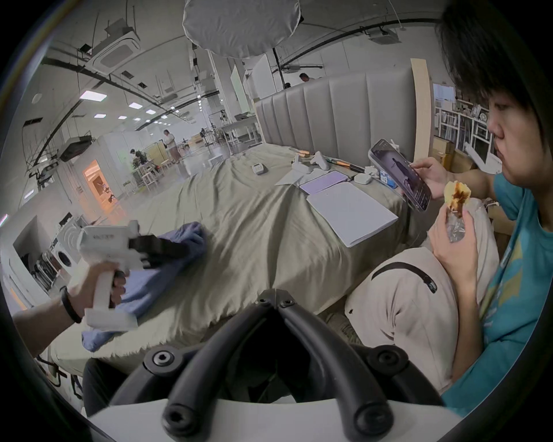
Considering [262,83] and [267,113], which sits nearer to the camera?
[267,113]

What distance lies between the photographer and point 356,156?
53.1cm

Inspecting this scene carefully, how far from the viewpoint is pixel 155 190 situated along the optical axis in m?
3.498

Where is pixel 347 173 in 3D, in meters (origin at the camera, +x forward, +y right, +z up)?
(0.533, 0.253, 0.170)

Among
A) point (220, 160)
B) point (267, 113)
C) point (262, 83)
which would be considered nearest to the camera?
point (267, 113)

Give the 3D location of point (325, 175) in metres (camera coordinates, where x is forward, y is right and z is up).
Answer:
(0.541, 0.170, 0.159)

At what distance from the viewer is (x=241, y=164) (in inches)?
35.32

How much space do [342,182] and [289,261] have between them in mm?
326

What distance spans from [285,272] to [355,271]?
176 millimetres

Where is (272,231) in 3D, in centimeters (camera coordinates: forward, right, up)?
(38.3, -1.1, -2.4)

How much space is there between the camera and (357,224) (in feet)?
1.095

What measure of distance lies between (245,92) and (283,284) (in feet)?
14.238

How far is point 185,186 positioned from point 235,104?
221.71 inches

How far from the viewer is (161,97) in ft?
15.389

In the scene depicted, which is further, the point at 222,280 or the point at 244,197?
the point at 244,197

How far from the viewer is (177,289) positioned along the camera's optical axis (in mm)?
307

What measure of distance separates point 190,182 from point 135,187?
6.296m

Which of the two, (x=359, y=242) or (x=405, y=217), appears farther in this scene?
(x=405, y=217)

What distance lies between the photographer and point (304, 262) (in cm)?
30.5

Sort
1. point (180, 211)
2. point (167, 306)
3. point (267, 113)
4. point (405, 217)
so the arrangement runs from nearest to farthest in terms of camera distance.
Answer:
point (167, 306), point (405, 217), point (180, 211), point (267, 113)

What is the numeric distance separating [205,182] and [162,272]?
0.658 meters

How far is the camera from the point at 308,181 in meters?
0.537

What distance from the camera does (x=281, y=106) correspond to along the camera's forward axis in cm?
76.4
